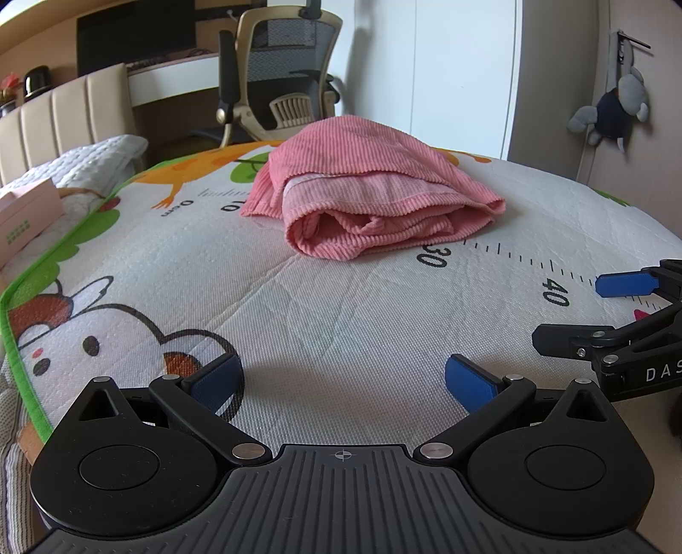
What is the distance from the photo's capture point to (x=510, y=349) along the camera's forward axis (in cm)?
16.1

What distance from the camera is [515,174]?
1.204 feet

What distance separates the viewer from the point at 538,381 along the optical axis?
142 mm

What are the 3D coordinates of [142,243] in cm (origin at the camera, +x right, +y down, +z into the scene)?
(-20.0, -3.7, 27.7)

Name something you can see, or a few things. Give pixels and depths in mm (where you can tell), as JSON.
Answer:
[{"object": "grey plush toy", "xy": [614, 111]}, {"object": "pink ribbed garment", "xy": [366, 204], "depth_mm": 221}, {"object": "printed play mat", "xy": [298, 323], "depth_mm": 180}]

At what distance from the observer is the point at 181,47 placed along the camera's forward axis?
4.121 feet

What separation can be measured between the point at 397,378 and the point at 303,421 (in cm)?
5.0

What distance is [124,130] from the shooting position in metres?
1.049

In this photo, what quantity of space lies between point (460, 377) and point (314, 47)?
1243 millimetres

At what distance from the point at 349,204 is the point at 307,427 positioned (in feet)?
0.481

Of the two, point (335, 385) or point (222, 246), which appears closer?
point (335, 385)

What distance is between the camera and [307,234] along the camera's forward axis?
21.8cm

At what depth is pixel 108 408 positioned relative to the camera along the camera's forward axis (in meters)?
0.072

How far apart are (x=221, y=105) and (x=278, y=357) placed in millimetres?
969

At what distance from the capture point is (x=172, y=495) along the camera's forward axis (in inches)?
1.67

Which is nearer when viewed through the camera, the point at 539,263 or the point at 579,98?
the point at 539,263

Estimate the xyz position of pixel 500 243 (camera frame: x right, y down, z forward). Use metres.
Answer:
(0.139, -0.031, 0.250)

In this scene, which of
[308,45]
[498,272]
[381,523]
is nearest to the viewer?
[381,523]
